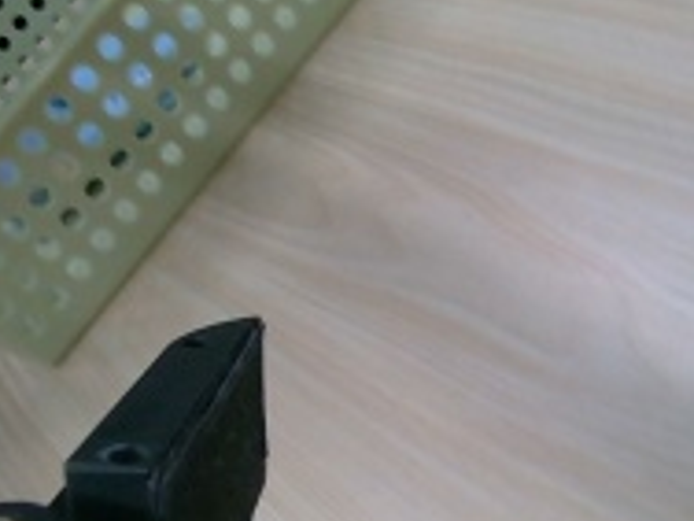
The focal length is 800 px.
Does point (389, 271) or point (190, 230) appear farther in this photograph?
point (190, 230)

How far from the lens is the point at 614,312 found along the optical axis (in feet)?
0.700

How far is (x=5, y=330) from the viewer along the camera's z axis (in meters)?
0.324

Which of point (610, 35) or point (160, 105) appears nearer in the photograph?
point (610, 35)

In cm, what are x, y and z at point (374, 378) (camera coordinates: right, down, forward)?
(0.9, 3.7, 24.9)

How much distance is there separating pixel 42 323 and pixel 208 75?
0.120 m

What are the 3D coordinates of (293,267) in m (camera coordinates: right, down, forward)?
(-0.019, 0.003, 0.297)

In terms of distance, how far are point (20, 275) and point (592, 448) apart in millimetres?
227

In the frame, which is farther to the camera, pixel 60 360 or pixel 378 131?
pixel 60 360

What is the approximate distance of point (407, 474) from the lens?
225 millimetres

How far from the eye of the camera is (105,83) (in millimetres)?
312

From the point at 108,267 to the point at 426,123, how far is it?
145mm

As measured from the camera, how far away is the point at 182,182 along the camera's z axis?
0.347 m

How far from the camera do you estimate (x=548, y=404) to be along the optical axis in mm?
211

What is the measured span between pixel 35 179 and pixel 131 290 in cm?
6.2

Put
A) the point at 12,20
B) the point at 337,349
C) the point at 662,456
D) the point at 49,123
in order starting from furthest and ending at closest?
the point at 12,20
the point at 49,123
the point at 337,349
the point at 662,456

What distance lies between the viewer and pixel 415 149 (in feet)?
0.962

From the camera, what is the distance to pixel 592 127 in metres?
0.251

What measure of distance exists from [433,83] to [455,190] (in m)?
0.056

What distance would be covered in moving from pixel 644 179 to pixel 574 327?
50mm

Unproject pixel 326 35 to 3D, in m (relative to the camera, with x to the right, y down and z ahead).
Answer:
(-0.008, -0.099, 0.365)

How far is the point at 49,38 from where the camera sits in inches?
19.20

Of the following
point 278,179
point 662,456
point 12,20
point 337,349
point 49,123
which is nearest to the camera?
point 662,456
